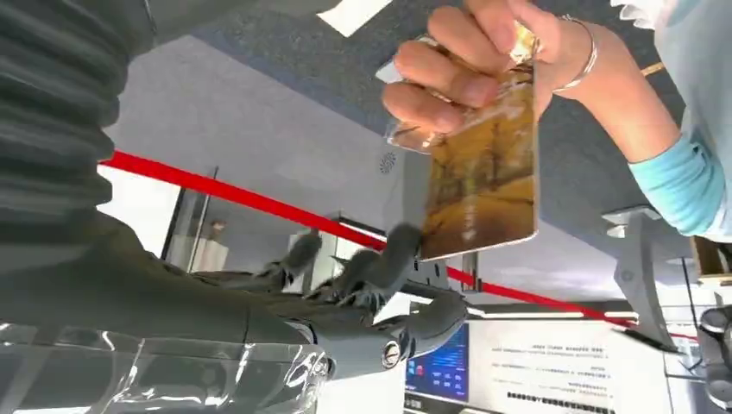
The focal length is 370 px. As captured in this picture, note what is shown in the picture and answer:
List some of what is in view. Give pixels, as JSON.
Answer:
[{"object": "golden card", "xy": [483, 172]}]

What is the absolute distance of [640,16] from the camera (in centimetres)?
66.6

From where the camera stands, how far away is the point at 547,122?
77.52 inches

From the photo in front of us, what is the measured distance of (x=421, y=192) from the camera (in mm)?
1365

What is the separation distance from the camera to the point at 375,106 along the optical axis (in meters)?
2.022
